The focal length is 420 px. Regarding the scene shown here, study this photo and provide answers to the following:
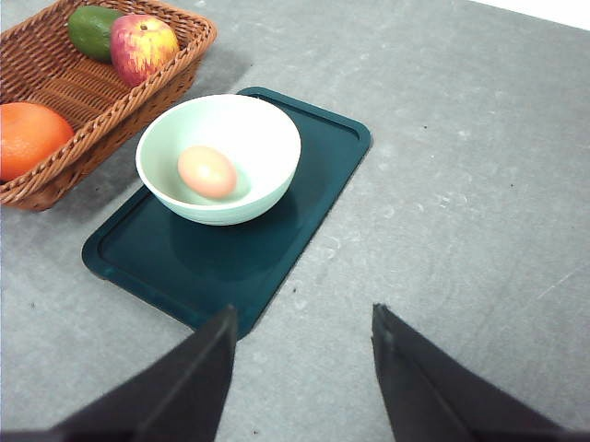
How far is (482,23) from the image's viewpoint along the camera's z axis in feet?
1.884

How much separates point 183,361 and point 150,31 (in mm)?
414

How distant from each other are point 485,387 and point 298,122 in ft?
1.307

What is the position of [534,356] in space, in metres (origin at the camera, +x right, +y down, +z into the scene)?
(0.172, 0.102, 0.311)

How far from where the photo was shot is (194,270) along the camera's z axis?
1.136ft

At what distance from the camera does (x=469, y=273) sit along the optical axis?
0.351 metres

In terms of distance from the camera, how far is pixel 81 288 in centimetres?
33.9

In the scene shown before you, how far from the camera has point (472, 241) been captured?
0.369m

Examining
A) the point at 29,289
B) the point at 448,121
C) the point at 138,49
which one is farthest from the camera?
the point at 448,121

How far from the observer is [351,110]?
1.536ft

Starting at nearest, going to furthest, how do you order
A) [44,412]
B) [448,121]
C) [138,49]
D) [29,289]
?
[44,412], [29,289], [138,49], [448,121]

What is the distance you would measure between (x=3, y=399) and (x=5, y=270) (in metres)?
0.109

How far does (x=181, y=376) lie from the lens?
0.084 m

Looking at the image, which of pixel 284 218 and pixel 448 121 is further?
pixel 448 121

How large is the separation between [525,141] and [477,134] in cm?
5.0

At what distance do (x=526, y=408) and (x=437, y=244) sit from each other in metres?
0.305

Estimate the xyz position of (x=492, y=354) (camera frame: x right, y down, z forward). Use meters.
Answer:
(0.141, 0.101, 0.312)

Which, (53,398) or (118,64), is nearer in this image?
(53,398)

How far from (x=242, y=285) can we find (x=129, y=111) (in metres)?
0.191

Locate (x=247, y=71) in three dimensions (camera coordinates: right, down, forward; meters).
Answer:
(-0.067, -0.180, 0.507)

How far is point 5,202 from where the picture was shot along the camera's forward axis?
0.318 metres

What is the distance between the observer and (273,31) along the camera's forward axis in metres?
0.558
